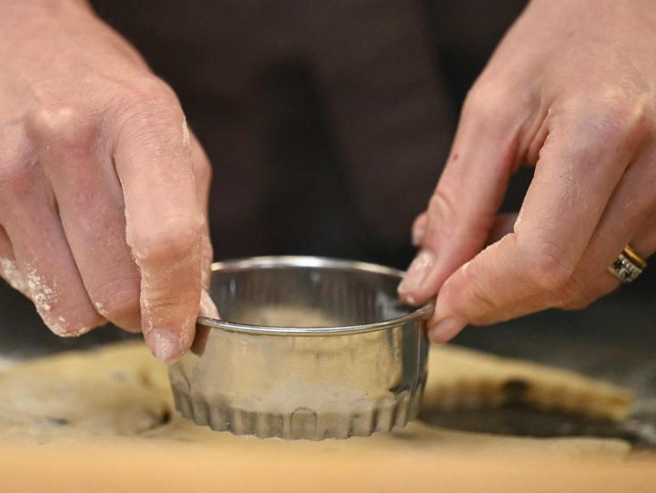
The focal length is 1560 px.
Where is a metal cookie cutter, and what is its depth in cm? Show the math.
Pixel: (305, 350)
Edges: (170, 367), (427, 340)
Span in pixels = sqrt((427 - 170)**2 + (367 - 340)**2) = 258 px
Physical span ~ 6.9 cm
Distance = focal length * physical span / span in pixels = 1560 * 6.9 / 258 = 41.7 cm
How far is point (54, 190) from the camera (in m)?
0.413
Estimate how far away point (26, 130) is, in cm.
41.5
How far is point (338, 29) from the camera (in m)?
0.571
